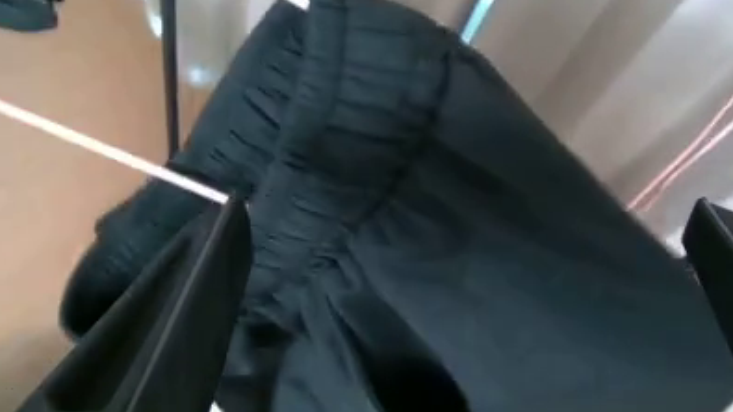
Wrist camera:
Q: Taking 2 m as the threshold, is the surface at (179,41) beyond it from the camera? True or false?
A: false
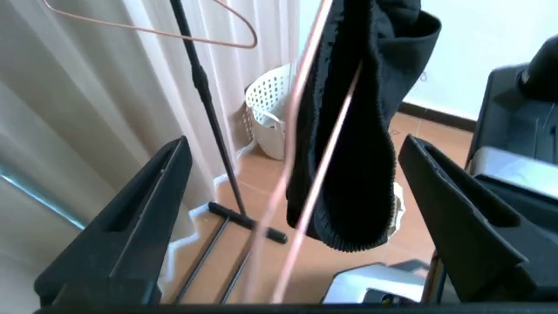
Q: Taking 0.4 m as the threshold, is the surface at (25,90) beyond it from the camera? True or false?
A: true
